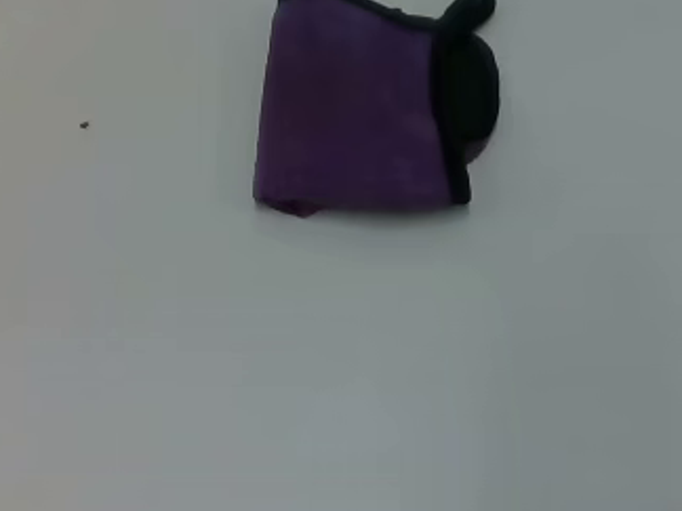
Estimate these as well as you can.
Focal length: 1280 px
Input: How much distance separates the camera from the spot at (342, 72)? Use centimeters. Don't use digits.
Output: Fifty-nine centimetres
Input: How much distance separates the camera from the spot at (201, 93)? Use centimeters. Don't use digits.
Output: Sixty-one centimetres
Input: How much distance separates the camera from the spot at (379, 30)? Use centimeters. Don't use digits.
Output: Sixty-one centimetres
Input: How much distance separates the camera from the spot at (512, 305)? Use centimeters. Don't use digits.
Output: Fifty-four centimetres
Input: How much distance separates the camera from the spot at (405, 266)? Use centimeters. Don't use digits.
Output: Fifty-six centimetres
Input: How much distance separates the camera from the spot at (146, 11)? Use centimeters. Don't use digits.
Output: Sixty-four centimetres
Input: Please tell me the depth of the spot at (243, 282) as seen from the camera. Use centimeters. Don't use digits.
Output: Fifty-six centimetres
Input: The spot at (512, 305) is how far from the spot at (243, 282)? Use centimeters. Don't use digits.
Output: Twelve centimetres
